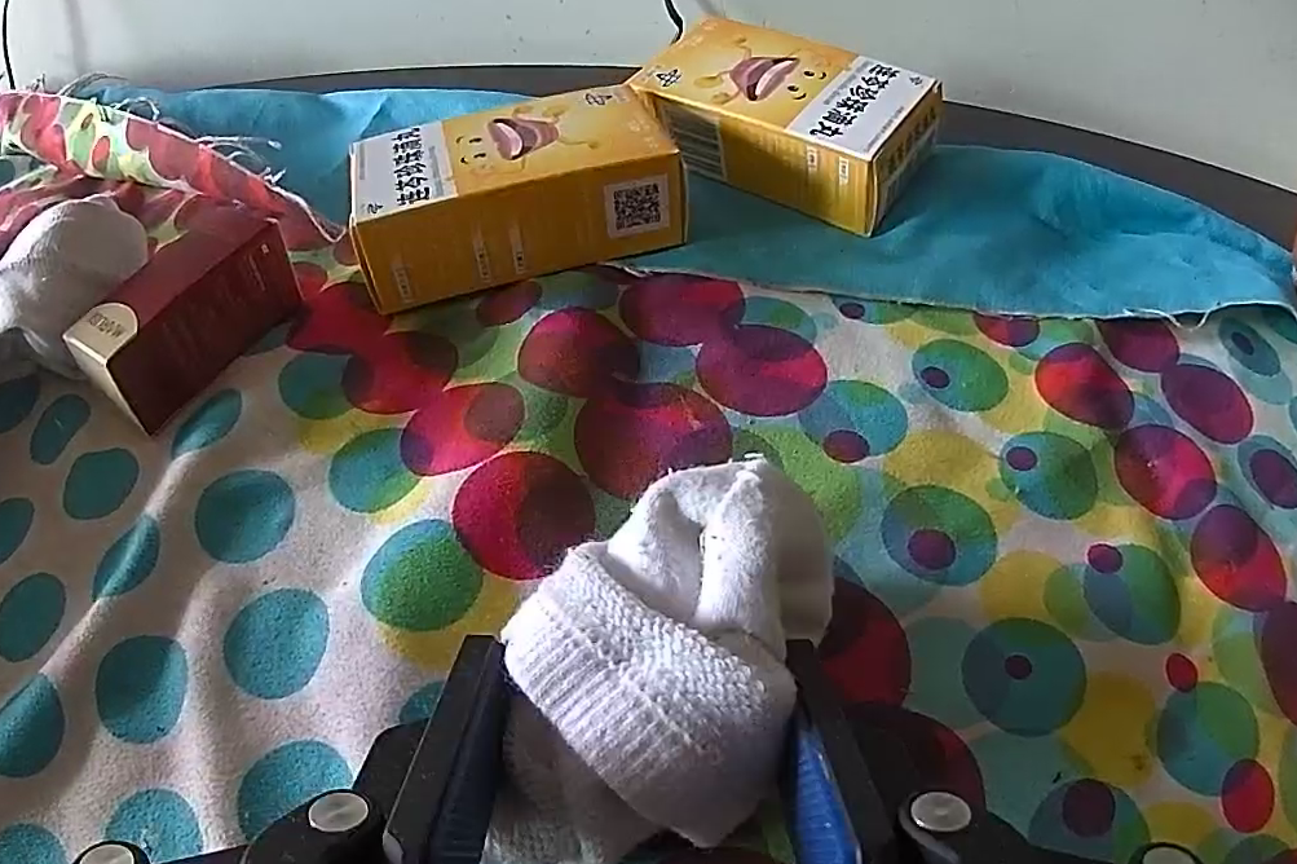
Prompt: To group a napkin with the dotted cloth seen at (1107, 605), which side of the photo, left or right, should it be placed on?
Response: right

Prompt: Imagine arms parked at each side of the frame. Which arm, left or right, would need to stretch more to reach the dotted cloth seen at (1107, 605)?
Response: left

